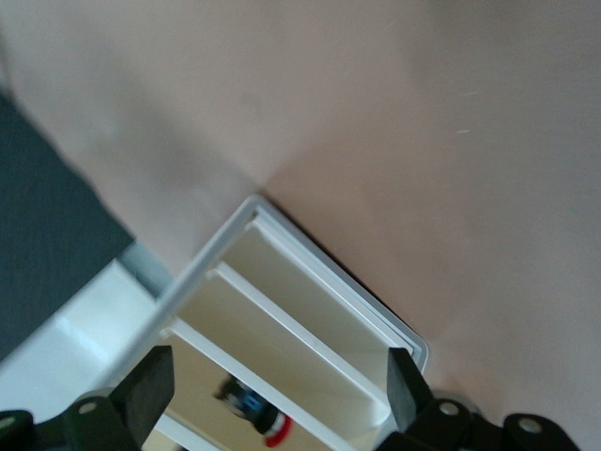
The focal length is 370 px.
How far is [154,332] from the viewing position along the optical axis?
30.9cm

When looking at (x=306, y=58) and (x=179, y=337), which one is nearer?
(x=306, y=58)

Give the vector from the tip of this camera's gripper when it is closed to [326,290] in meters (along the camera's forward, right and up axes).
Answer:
(0.250, 0.036, -0.007)

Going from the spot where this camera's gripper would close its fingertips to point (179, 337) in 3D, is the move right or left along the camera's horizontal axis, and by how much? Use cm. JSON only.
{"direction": "left", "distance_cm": 10.1}

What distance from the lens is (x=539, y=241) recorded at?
10.04 inches

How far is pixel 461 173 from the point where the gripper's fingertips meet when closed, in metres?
0.178

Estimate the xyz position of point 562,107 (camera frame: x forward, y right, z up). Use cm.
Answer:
(19.0, 13.6, 6.4)

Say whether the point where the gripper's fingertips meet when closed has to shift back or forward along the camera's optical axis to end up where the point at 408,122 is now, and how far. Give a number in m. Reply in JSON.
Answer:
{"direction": "forward", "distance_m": 0.079}

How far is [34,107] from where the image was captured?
0.547 metres

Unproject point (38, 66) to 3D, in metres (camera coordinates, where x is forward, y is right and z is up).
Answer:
(0.453, -0.332, 0.205)

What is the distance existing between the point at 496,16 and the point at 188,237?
513mm

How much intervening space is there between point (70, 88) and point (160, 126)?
15.0 centimetres

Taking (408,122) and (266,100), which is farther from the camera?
(266,100)

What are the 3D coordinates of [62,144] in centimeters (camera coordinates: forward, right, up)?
(59.0, -39.4, 14.0)

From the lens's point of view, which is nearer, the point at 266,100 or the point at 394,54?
the point at 394,54

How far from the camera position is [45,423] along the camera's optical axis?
4.22 inches

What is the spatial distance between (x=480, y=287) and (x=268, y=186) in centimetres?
22.4

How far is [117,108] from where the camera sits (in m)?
0.427

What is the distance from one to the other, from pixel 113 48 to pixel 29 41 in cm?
15.8

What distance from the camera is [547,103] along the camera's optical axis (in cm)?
19.2

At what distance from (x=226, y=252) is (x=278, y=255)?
59 millimetres

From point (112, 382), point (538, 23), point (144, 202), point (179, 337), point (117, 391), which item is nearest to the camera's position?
point (117, 391)

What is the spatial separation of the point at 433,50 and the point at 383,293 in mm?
272

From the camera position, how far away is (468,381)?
1.475 feet

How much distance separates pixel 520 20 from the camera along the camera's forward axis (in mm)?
174

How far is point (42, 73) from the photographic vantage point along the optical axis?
0.461m

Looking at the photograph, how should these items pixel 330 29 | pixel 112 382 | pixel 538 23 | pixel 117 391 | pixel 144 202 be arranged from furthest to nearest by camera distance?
1. pixel 144 202
2. pixel 112 382
3. pixel 330 29
4. pixel 538 23
5. pixel 117 391
